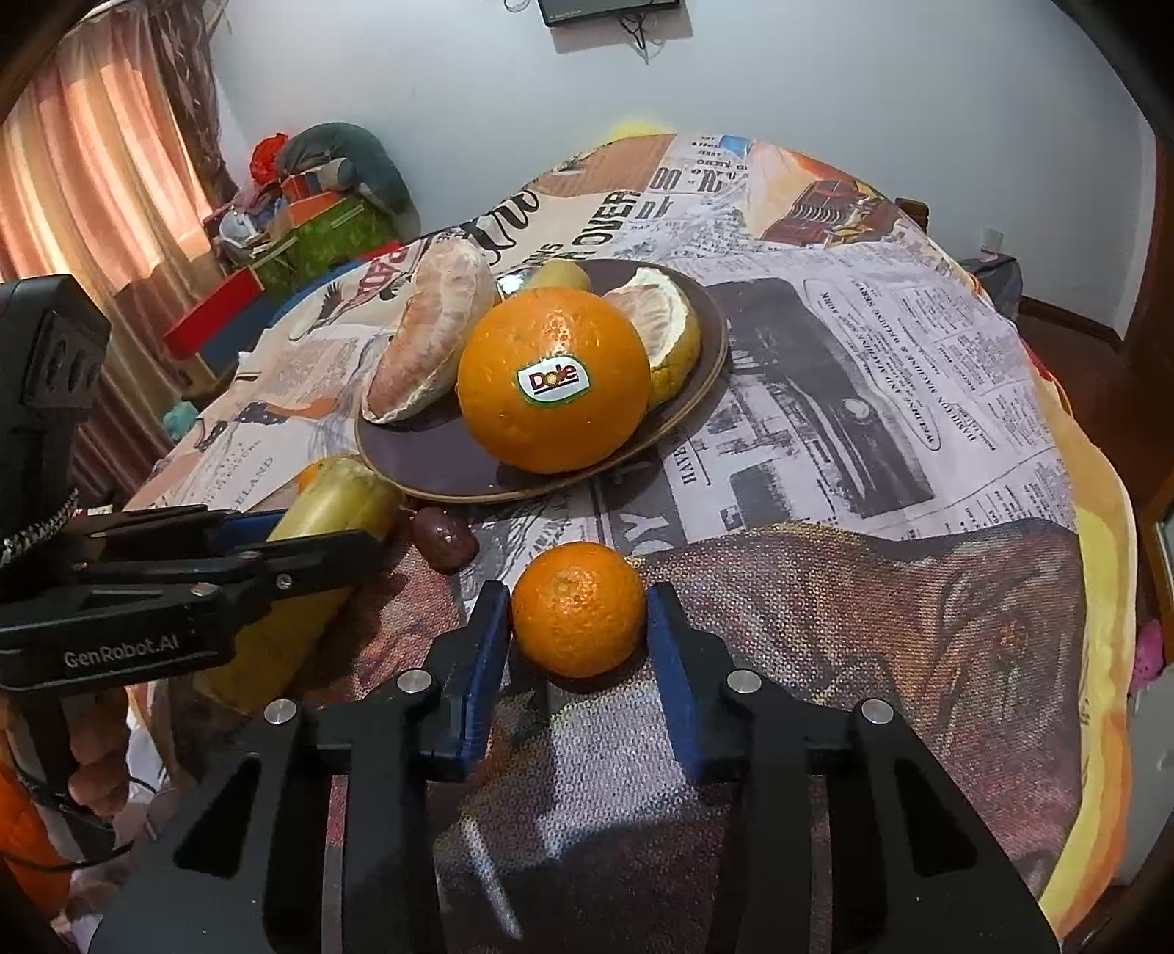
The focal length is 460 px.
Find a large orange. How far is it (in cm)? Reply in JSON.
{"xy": [554, 378], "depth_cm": 12.8}
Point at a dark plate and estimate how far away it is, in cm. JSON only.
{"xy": [454, 462], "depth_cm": 19.6}
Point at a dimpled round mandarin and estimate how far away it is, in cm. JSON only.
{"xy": [579, 608], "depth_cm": 10.6}
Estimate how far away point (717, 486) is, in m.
0.155
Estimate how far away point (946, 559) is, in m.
0.127
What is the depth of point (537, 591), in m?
0.112
